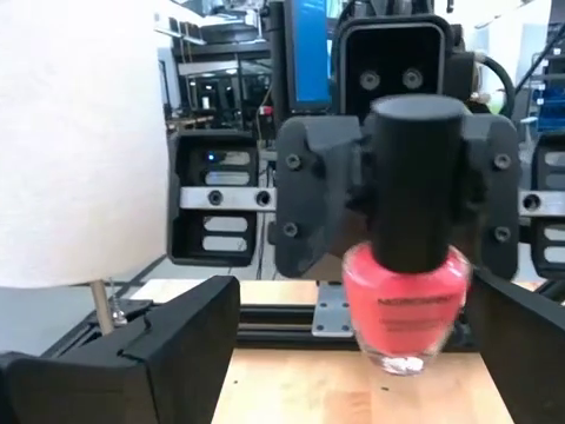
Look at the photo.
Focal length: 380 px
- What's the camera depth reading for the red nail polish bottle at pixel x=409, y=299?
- About 7.8 centimeters
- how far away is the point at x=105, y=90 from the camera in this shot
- About 28.1 centimeters
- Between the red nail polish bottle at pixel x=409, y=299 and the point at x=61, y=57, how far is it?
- About 27.8 centimeters
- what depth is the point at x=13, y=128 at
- About 26.4 centimeters
